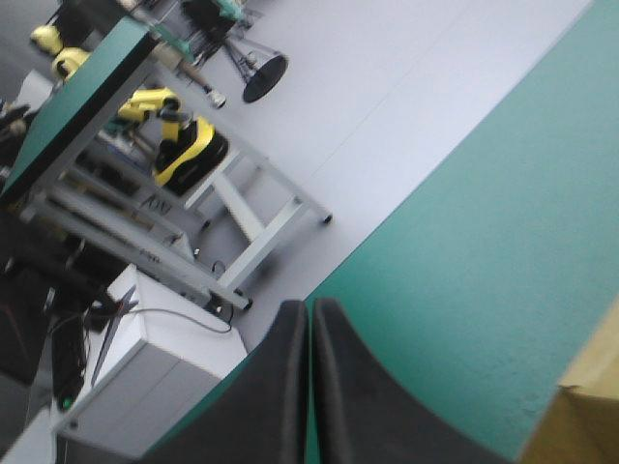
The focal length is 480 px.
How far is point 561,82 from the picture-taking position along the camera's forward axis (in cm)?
62.5

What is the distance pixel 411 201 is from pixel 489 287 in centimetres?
18.8

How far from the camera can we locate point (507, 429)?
42.6 cm

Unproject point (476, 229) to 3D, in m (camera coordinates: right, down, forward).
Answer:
(0.202, 0.026, 0.570)

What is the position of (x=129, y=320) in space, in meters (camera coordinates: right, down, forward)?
(-0.584, 0.372, 1.592)

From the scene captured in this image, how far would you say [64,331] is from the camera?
1.833 meters

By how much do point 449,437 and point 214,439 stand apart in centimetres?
3.1

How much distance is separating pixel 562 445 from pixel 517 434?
0.175ft

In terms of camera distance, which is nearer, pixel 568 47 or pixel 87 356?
pixel 568 47

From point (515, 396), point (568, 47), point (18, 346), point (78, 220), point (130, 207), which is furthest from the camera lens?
point (130, 207)

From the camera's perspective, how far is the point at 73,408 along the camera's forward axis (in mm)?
1474

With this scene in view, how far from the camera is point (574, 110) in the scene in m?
0.583

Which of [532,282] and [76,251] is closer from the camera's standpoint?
[532,282]

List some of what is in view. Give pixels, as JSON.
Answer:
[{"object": "box", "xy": [580, 425]}]

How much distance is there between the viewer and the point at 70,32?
2.837 m

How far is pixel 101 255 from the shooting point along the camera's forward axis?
234.3 cm

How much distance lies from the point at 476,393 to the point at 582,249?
17.5 cm

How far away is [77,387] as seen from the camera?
1.530m
